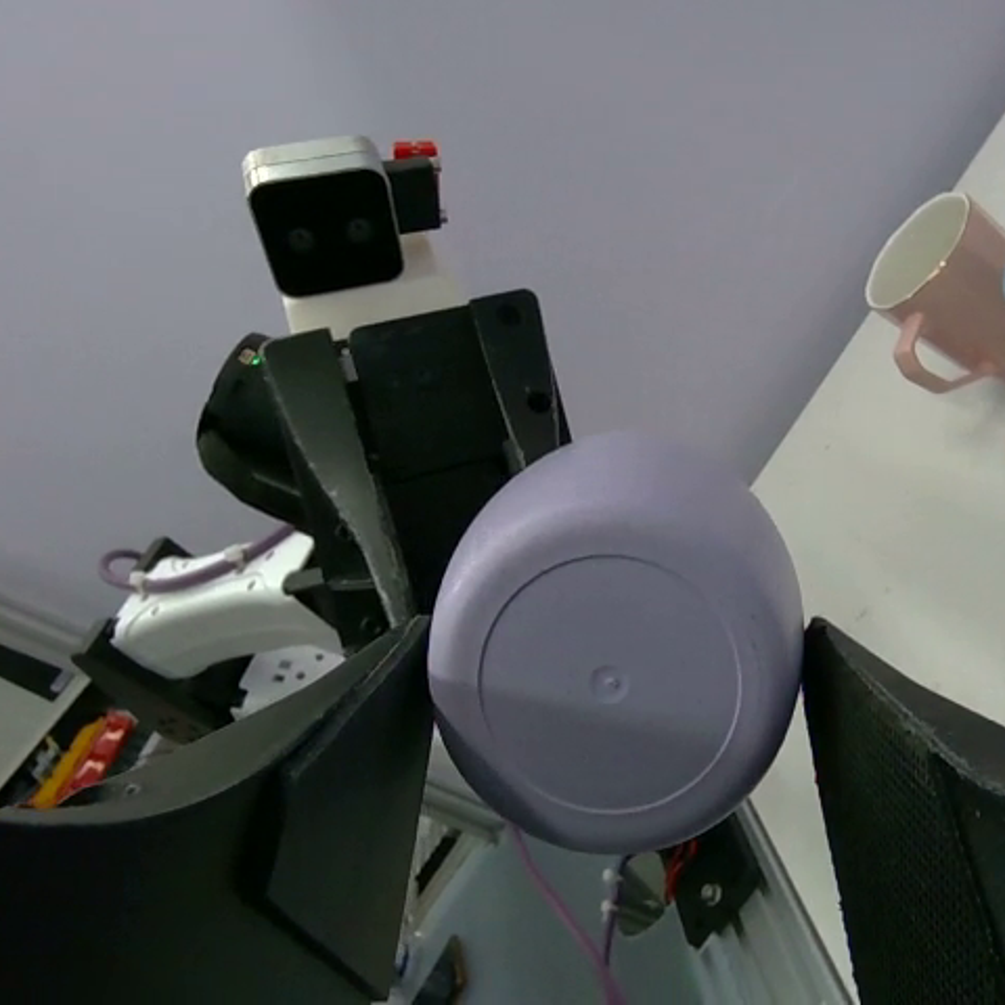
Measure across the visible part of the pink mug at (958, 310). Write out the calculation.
Actual span ≈ 11.4 cm
Edge pixels: (911, 216), (991, 375)
Span in pixels = √((991 − 911)² + (375 − 216)²) = 178 px
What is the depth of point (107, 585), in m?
0.760
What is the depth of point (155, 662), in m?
0.479
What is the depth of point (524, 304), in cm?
23.3
